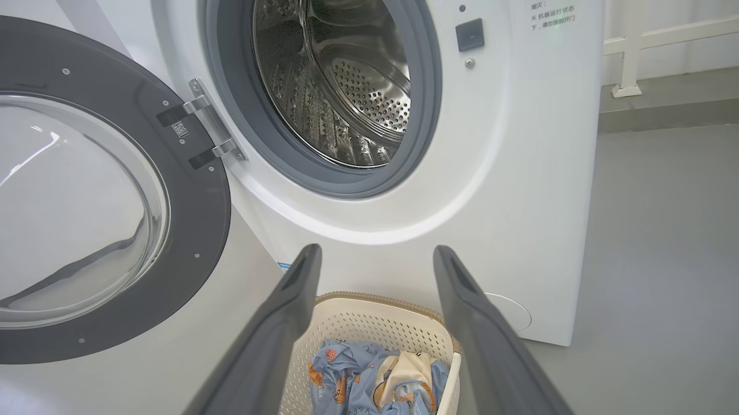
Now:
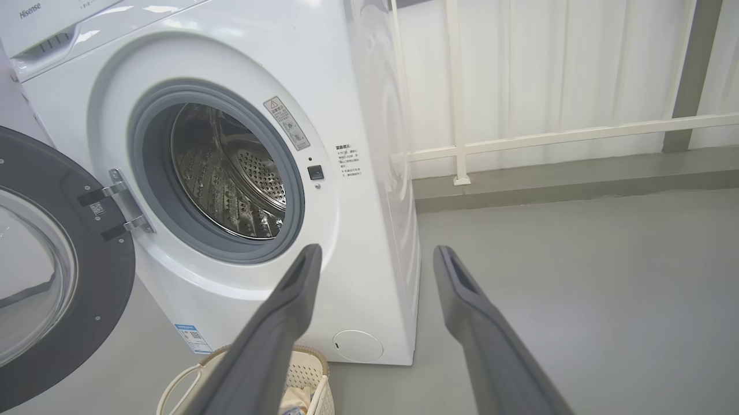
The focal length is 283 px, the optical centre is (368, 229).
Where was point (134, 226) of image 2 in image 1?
[224, 152]
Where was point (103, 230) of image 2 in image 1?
[190, 156]
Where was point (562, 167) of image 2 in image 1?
out of view
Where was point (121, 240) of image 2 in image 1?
[211, 168]
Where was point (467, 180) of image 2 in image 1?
[637, 89]
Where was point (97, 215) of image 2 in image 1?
[181, 138]
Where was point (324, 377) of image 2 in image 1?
[458, 353]
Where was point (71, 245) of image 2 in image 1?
[159, 173]
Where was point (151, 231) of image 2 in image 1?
[243, 159]
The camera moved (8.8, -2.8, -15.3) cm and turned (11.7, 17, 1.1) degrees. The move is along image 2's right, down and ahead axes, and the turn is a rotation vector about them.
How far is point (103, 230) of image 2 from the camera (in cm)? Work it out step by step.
In image 1: (190, 156)
Lens distortion: too large to triangulate
Estimated depth: about 50.4 cm
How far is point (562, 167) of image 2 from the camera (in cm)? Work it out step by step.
In image 1: out of view, so can't triangulate
Estimated depth: about 124.3 cm
